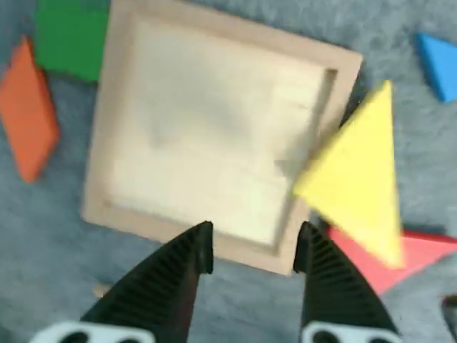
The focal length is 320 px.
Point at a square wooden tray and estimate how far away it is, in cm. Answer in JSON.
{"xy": [215, 136], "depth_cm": 17.2}
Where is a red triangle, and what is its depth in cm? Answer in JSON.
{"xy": [421, 253], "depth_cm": 16.9}
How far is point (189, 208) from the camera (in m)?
0.18
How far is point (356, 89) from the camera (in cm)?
16.2
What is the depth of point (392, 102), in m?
0.16
